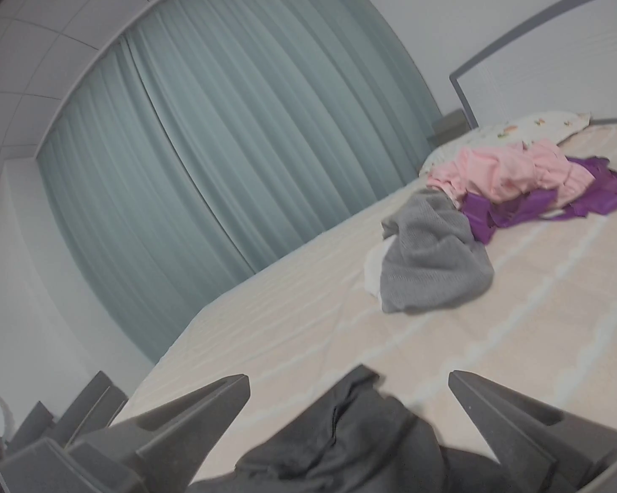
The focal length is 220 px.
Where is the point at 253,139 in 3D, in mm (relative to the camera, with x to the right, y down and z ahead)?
(-369, -691, 1354)

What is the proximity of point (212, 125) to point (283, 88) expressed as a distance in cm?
52.3

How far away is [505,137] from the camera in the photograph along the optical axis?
458 millimetres

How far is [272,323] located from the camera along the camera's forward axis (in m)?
0.46

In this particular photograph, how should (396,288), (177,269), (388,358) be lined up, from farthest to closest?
(177,269), (396,288), (388,358)

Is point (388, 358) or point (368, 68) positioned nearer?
point (388, 358)

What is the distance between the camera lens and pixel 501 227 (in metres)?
0.26

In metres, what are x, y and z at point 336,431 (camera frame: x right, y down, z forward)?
(0.018, 0.146, 0.137)

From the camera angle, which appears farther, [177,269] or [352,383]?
[177,269]

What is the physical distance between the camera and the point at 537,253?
0.17m

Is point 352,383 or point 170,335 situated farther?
point 170,335

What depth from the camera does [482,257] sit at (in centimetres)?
22.3

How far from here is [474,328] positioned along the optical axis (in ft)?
0.53

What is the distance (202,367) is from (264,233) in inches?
43.20

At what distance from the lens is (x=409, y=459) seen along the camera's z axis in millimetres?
90

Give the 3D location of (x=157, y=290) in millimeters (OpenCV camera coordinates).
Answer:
(-1285, 334, 1657)

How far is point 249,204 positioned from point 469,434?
1.51m

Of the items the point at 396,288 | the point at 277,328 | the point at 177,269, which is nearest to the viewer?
the point at 396,288

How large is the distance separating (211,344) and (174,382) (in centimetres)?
14.9

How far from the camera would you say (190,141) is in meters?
1.37

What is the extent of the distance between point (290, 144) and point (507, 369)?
1474 millimetres

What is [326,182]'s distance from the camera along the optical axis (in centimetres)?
139.4

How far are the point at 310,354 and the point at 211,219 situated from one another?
4.677 ft
